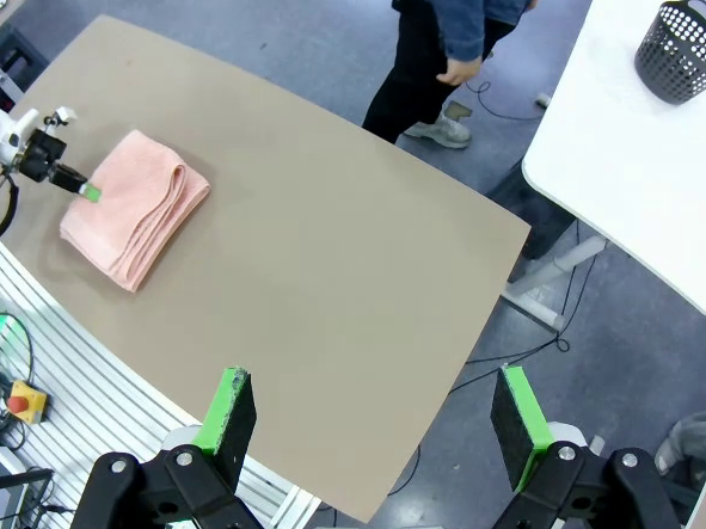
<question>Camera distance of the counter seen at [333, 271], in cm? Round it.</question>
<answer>Close to 73 centimetres.</answer>
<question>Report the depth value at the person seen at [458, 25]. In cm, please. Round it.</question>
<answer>It's about 78 centimetres away.</answer>
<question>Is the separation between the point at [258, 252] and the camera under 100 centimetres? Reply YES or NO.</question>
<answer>YES.</answer>
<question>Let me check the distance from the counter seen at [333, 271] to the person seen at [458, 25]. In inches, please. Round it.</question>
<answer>Looks like 22 inches.</answer>
